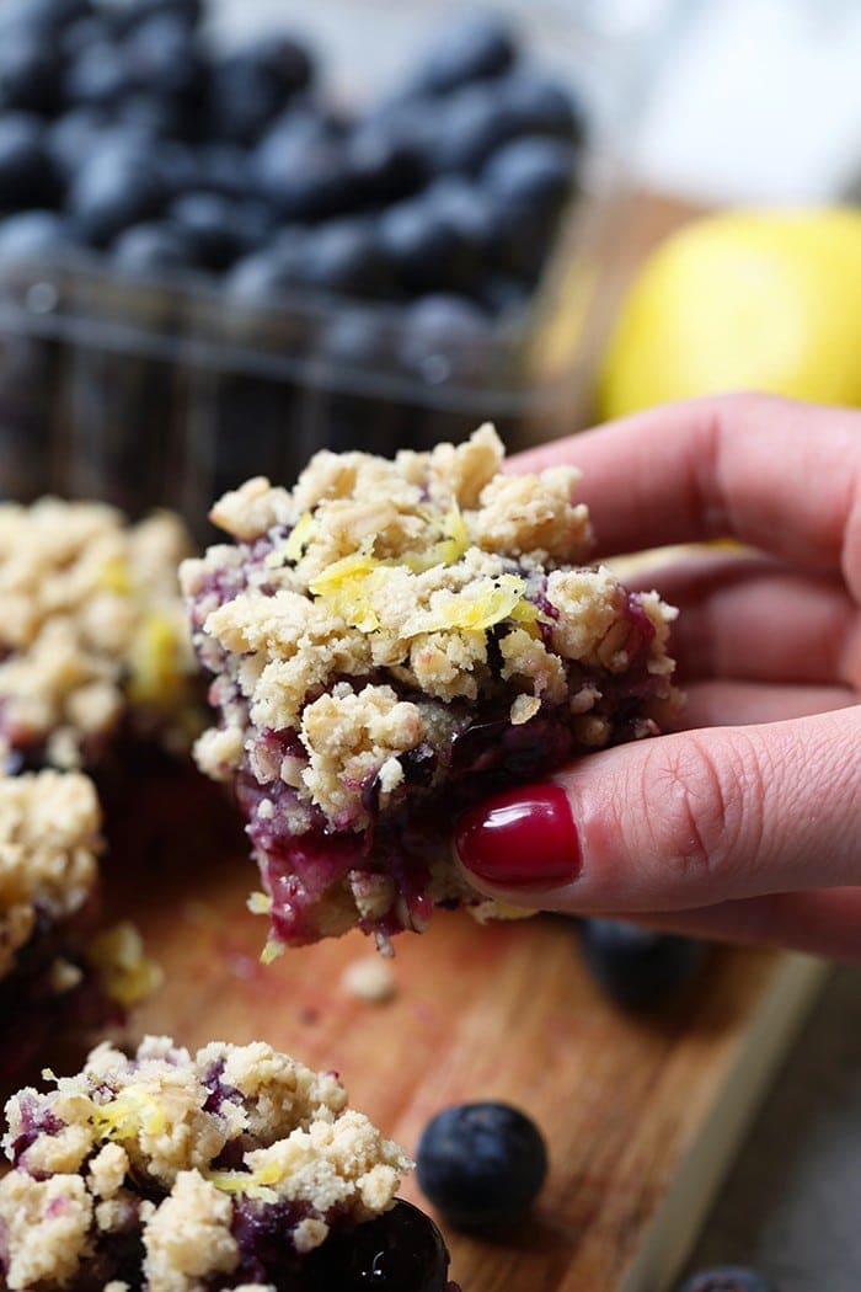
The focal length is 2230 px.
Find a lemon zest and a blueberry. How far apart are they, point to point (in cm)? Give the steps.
Lemon zest: pixel (476, 606), depth ≈ 22.3 cm
Blueberry: pixel (636, 961), depth ≈ 29.5 cm
Gap across the image ≈ 5.1 cm
Depth gap = 29.5 - 22.3 = 7.2 cm
Distance = √(gap across the image² + depth gap²) = √(5.1² + 7.2²) = 8.8 cm
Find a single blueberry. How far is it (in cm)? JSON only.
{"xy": [481, 1163], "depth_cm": 25.5}
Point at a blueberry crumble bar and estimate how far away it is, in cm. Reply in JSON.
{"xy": [406, 669], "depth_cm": 22.4}
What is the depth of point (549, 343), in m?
0.377
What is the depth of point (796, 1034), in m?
0.319
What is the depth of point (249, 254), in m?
0.380
